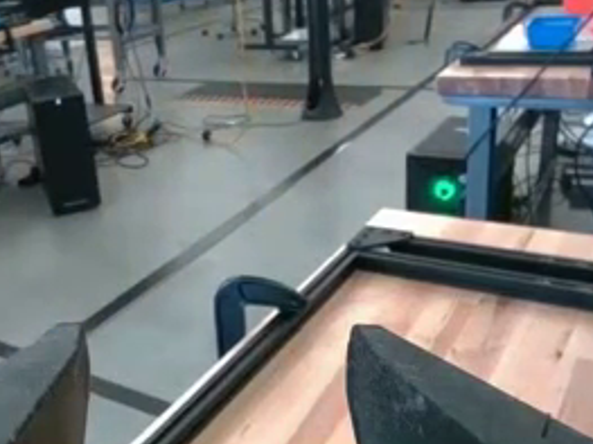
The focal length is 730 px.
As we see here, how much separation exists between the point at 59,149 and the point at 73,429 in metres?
3.490

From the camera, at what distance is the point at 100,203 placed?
3.597m

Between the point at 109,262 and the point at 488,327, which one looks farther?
the point at 109,262

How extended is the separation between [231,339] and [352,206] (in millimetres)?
2619

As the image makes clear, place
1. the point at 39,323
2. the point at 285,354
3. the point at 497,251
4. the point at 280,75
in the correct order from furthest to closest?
the point at 280,75 → the point at 39,323 → the point at 497,251 → the point at 285,354

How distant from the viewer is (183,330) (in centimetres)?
247.6

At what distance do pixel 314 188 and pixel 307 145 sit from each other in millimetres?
659

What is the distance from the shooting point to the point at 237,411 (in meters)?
0.641

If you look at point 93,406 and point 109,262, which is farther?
point 109,262

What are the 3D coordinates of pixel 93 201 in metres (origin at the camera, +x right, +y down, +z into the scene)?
(-1.005, -0.102, 3.512)

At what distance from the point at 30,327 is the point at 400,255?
198.0 cm

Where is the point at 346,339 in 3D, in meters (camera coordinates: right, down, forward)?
(0.046, 0.116, 0.743)

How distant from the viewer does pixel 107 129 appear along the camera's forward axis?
459.2 cm

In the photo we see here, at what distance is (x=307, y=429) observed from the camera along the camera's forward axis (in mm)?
618

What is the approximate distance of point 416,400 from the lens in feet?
0.285

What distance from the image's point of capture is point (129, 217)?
342.3 cm

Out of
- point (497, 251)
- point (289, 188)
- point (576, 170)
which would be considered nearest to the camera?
point (497, 251)

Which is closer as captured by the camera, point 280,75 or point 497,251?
point 497,251

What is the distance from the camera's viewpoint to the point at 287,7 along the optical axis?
20.229ft

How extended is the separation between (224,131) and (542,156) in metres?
2.229

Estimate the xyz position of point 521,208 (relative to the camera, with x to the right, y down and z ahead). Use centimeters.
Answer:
(71.7, -4.3, 256.3)

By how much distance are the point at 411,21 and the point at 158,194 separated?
3931mm

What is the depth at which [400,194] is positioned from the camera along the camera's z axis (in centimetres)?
347.1
